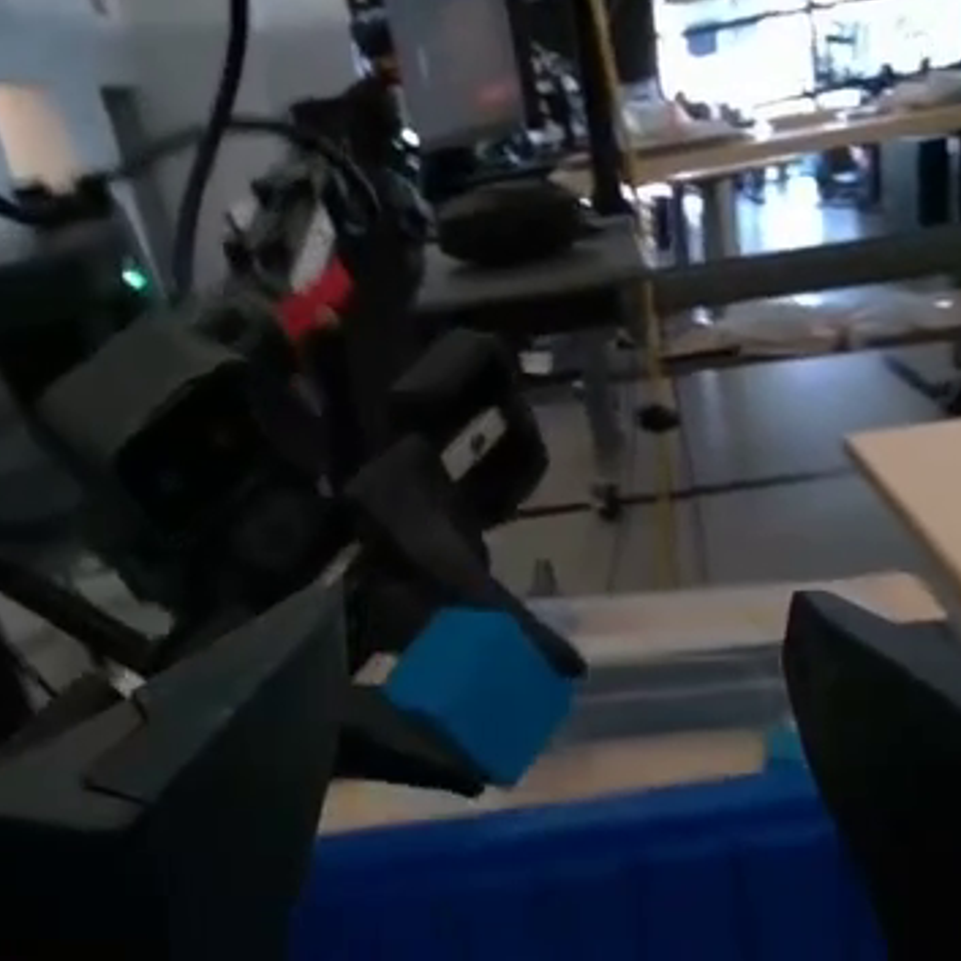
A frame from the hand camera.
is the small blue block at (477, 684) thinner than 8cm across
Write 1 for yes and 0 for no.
1
